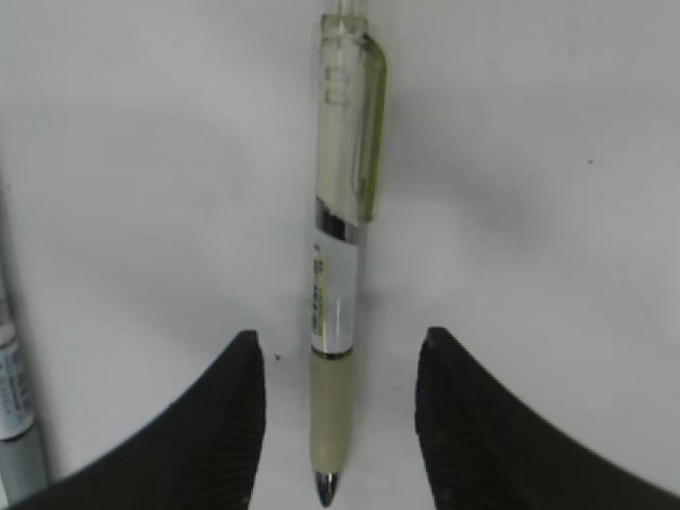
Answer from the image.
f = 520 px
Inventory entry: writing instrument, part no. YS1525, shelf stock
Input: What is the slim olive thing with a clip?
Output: It is a pen or mechanical pencil.
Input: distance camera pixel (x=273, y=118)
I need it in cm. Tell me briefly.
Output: Depth: 13.0 cm.
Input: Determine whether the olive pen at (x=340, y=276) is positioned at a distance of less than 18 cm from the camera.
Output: yep
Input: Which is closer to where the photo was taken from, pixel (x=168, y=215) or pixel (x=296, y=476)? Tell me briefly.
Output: It's pixel (x=168, y=215).
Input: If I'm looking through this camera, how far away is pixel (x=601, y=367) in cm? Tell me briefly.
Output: It's about 15.1 cm away.
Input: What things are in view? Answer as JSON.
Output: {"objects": ["olive pen or mechanical pencil", "grey pen-like object at the left edge", "two dark gripper fingers", "pale surface"]}
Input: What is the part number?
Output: YS1525
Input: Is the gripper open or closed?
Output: Open
